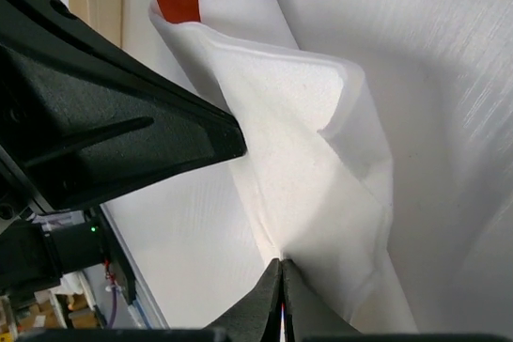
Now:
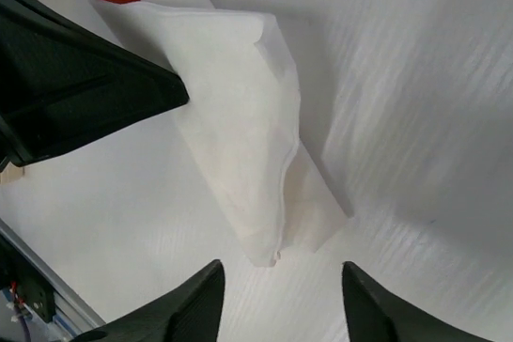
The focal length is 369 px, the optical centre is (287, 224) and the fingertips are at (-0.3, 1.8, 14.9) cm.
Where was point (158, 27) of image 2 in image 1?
[211, 59]
